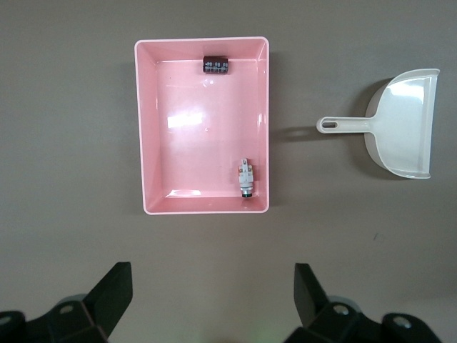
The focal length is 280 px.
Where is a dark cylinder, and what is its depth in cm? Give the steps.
Location: (216, 64)
Edge pixels: (203, 65), (228, 65)
Apparent size = 228 − 203 = 25 px
Real size ≈ 5.1 cm
Depth = focal length × real size / apparent size = 280 × 5.1 / 25 = 57.1 cm
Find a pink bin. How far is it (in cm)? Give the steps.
Location: (201, 207)
Edge pixels: (201, 38), (204, 213)
Apparent size = √((204 − 201)² + (213 − 38)²) = 175 px
Real size ≈ 32.2 cm
Depth = focal length × real size / apparent size = 280 × 32.2 / 175 = 51.5 cm
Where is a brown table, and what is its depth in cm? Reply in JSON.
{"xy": [65, 128], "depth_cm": 60.2}
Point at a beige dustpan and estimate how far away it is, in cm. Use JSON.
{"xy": [400, 125], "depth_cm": 60.7}
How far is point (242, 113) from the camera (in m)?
0.604
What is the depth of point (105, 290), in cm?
12.0
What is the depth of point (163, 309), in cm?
65.6
